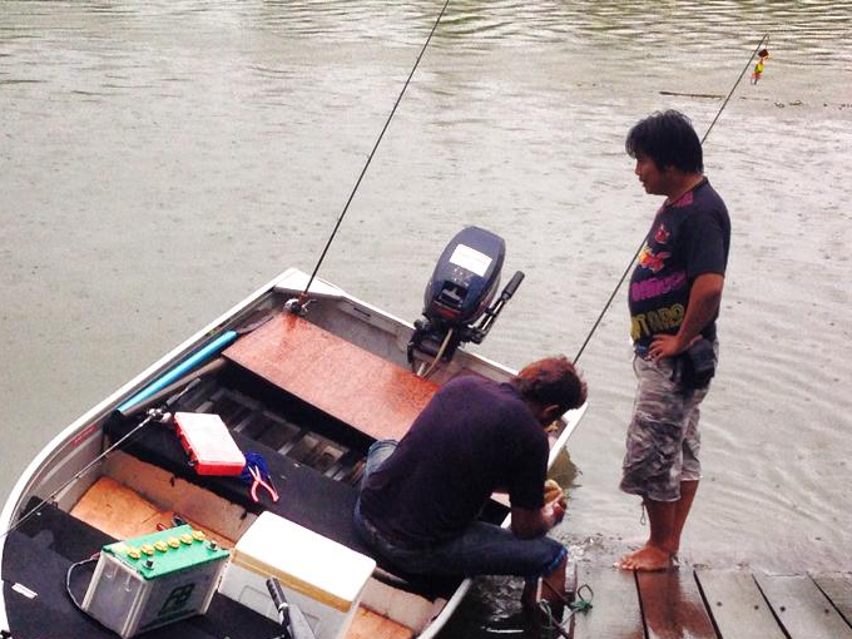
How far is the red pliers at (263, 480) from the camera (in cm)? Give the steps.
Opposite edges: (251, 451), (270, 502)
Real size across the line of sight ≈ 25.5 cm
Size in pixels = √((270 - 251)² + (502 - 451)²) = 54 px
Focal length ≈ 1180 px
Distance from the camera = focal length · real size / size in pixels = 1180 · 25.5 / 54 = 557.2 cm
